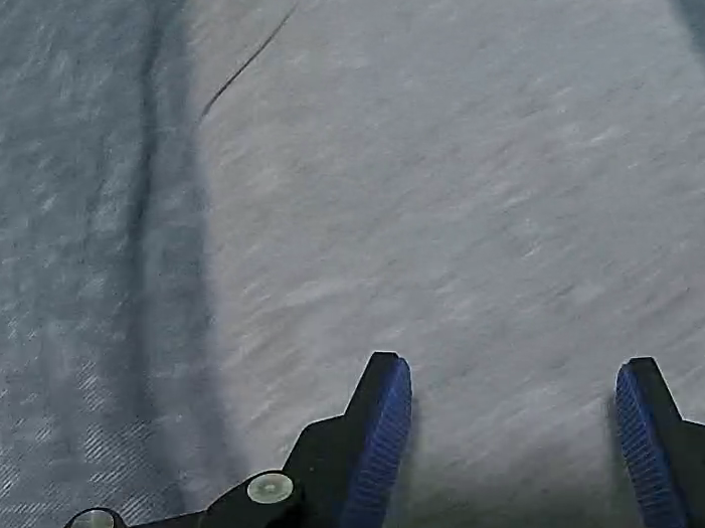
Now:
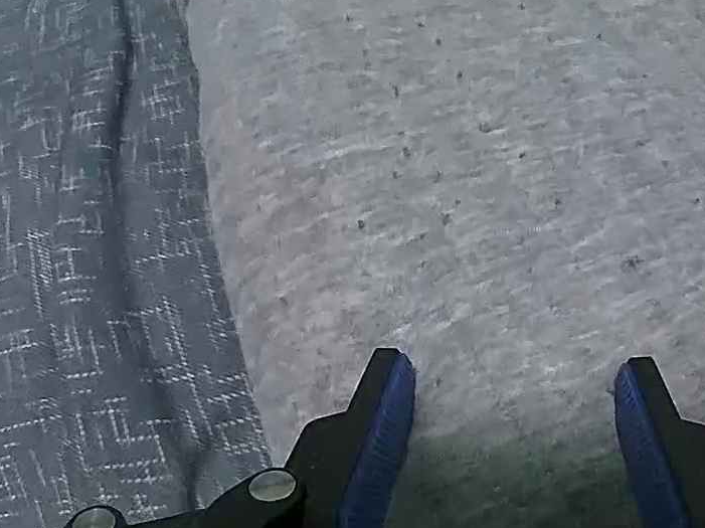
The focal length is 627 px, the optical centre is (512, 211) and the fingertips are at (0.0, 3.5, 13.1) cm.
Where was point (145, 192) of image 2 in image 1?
[162, 307]
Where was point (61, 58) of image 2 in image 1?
[84, 134]
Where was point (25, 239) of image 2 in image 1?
[46, 329]
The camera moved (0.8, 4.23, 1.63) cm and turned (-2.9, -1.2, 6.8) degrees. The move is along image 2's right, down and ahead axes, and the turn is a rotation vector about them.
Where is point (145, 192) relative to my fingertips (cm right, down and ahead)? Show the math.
Same point in image 1: (162, 307)
Lens distortion: too large to triangulate
Depth ≈ 18.2 cm
Right of the camera ≈ -12.2 cm
Down from the camera ≈ -0.6 cm
Offset = (right, down, depth) − fingertips = (-12.2, -0.6, 18.2) − (0.0, 3.5, 13.1) = (-12.2, -4.1, 5.1) cm
Between the fingers? no
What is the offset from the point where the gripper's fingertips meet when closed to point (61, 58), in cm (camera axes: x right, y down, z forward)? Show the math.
Same point in image 1: (84, 134)
Lens distortion: too large to triangulate
Depth ≈ 20.7 cm
Right of the camera ≈ -19.0 cm
Down from the camera ≈ -6.4 cm
Offset = (right, down, depth) − fingertips = (-19.0, -6.4, 20.7) − (0.0, 3.5, 13.1) = (-19.0, -9.9, 7.6) cm
Between the fingers? no
